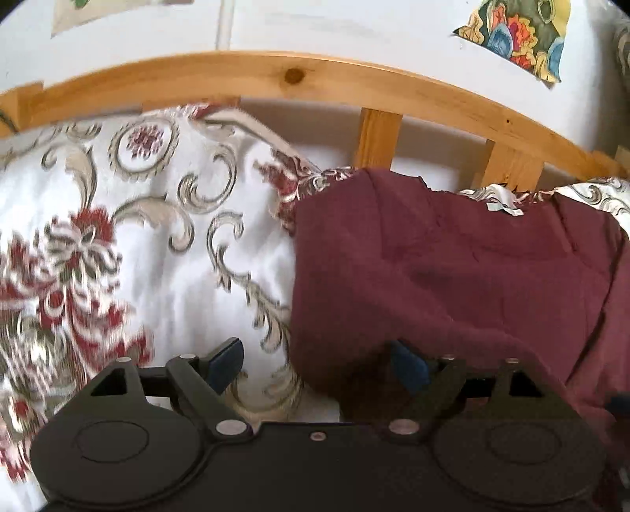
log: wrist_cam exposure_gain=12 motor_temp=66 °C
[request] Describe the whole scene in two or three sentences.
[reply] A maroon garment is draped near a curved wooden rail, beside white fabric with a red and beige floral and scroll pattern. Behind the rail is a white wall with a colourful patterned piece on it at the upper right. A dark gripper fills the bottom of the view.
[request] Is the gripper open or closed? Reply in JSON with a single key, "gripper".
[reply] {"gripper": "open"}
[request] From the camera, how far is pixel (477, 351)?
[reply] Roughly 7 inches.
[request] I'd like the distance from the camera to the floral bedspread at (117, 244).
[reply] Roughly 7 inches.
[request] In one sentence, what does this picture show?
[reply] It shows a dark gripper in front of a maroon garment and white floral fabric, with a curved wooden rail behind them.
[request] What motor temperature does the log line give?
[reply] The log line gives a motor temperature of 66 °C.
